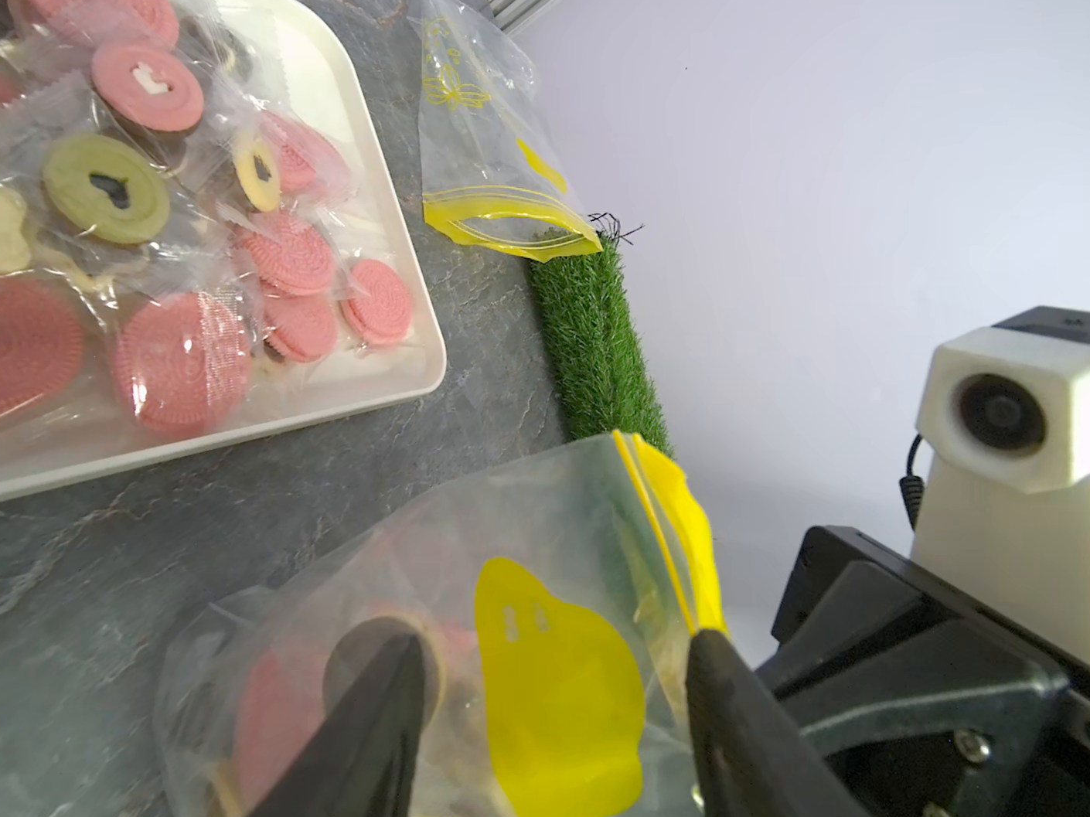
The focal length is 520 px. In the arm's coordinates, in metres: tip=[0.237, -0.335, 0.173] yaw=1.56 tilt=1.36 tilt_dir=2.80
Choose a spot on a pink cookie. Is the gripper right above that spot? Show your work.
Pink cookie: pixel (149, 89)
Going straight down, the gripper lands at: (545, 663)
Gap right in the picture ≈ -0.098 m
Gap up in the picture ≈ 0.159 m
Picture right, in the arm's axes = (cos(yaw), sin(yaw)) = (cos(1.56), sin(1.56)) = (0.011, 1.000)
Picture up, in the arm's axes = (-sin(yaw), cos(yaw)) = (-1.000, 0.011)
Move = gap right × picture right + gap up × picture up = -0.098 × (0.011, 1.000) + 0.159 × (-1.000, 0.011) = (-0.160, -0.096) m
Goal = tip + move = (0.237, -0.335) + (-0.160, -0.096) = (0.077, -0.431) m
Length of the move = √((-0.160)² + (-0.096)²) = 0.187 m
Lined up (within 0.02 m)? 0.187 ≥ 0.02, so no
